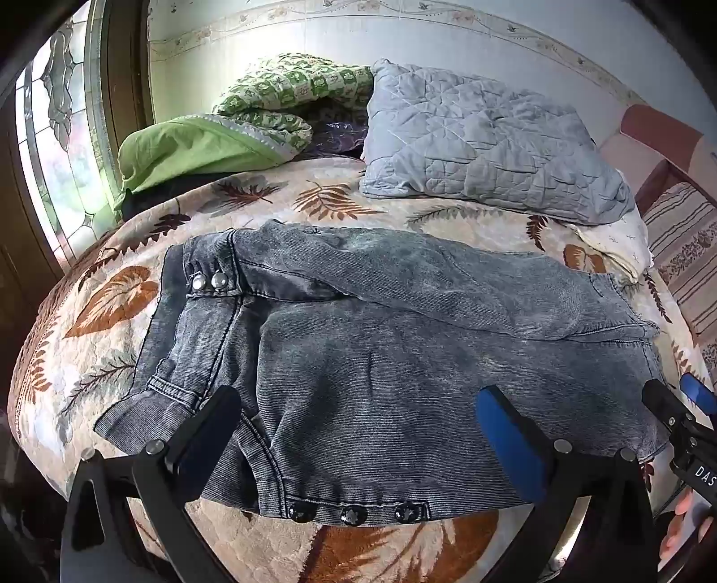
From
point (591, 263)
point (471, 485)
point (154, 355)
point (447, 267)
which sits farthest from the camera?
point (591, 263)

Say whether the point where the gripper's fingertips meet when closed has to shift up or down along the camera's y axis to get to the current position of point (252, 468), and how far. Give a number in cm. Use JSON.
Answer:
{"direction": "down", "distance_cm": 5.9}

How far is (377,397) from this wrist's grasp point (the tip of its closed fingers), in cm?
7.0

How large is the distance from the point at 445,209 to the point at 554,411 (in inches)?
15.08

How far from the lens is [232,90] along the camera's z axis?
397mm

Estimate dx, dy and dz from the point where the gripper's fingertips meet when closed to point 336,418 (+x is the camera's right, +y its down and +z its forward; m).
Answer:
(-0.014, 0.040, 0.048)

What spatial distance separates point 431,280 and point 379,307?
0.181 ft

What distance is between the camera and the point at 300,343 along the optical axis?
0.705 ft

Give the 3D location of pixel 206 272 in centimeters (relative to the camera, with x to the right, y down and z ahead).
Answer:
(-14.0, -3.3, 22.8)

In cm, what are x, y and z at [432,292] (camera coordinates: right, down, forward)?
(6.3, -1.4, 22.7)

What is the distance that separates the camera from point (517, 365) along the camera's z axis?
0.219 metres

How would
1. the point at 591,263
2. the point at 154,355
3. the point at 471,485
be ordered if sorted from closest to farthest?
1. the point at 471,485
2. the point at 154,355
3. the point at 591,263

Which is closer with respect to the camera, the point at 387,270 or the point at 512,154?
the point at 387,270

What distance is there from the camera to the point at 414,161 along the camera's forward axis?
0.431 metres

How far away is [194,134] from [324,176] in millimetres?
285

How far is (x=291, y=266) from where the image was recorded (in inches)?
8.74

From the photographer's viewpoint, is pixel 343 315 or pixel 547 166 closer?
pixel 343 315

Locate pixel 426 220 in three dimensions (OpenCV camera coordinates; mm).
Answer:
(111, -142, 417)

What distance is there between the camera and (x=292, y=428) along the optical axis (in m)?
0.155

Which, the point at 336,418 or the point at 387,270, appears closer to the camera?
the point at 336,418

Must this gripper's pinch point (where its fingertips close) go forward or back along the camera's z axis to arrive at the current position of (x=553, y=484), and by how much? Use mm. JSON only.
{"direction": "back", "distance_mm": 82}

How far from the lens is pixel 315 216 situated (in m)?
0.395

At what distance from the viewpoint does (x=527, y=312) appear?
9.80 inches

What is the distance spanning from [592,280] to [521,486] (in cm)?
45.0

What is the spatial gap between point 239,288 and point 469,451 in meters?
0.231

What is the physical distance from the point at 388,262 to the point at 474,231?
0.256m

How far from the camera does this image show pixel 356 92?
0.507 meters
